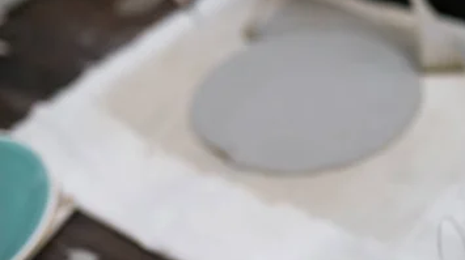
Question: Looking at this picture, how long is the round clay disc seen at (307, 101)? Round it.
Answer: 25 centimeters, roughly.

